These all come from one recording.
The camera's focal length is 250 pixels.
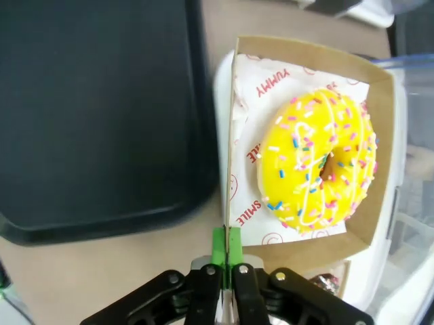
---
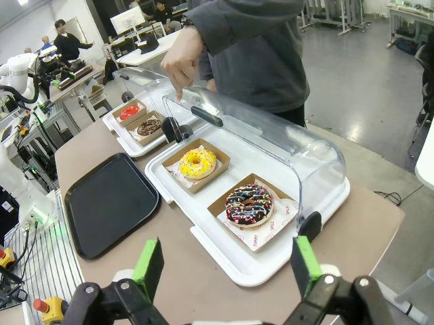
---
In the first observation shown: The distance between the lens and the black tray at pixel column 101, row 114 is 20.5 centimeters.
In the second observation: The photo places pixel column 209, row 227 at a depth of 48.3 centimeters.
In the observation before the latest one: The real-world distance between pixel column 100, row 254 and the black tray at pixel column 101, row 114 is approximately 14.4 centimeters.
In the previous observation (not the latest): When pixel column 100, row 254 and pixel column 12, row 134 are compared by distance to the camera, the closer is pixel column 12, row 134.
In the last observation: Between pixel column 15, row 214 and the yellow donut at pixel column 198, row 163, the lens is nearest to the yellow donut at pixel column 198, row 163.
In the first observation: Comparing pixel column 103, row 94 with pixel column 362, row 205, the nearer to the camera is pixel column 362, row 205.
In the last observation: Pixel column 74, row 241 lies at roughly 54.8 centimeters from the camera.
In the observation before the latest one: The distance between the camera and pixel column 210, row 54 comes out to 21.8 centimeters.
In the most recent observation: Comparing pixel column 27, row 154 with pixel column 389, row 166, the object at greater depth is pixel column 27, row 154.
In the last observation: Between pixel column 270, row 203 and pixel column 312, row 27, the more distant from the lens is pixel column 312, row 27.
